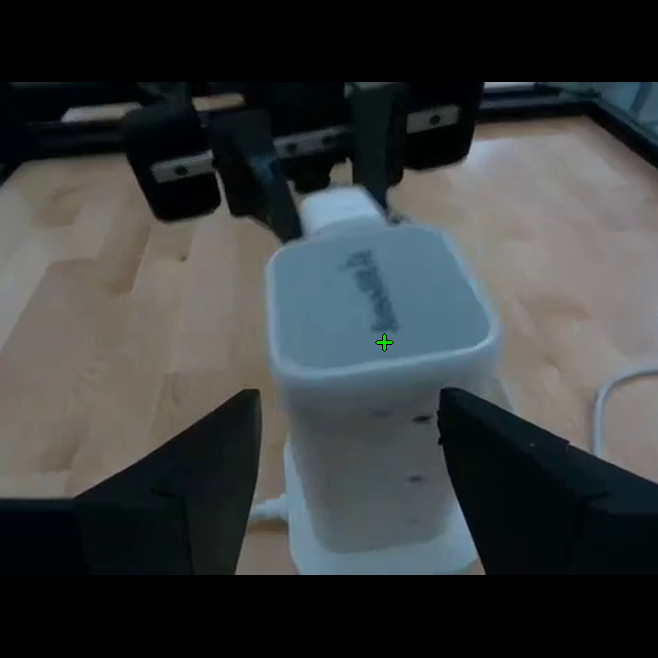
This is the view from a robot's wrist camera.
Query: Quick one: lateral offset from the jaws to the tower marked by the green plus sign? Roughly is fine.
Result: Estimate: 10 mm to the right.
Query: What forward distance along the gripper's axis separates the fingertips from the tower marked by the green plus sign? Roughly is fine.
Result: 8 mm from the fingertips.
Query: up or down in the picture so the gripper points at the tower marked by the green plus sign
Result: Up.
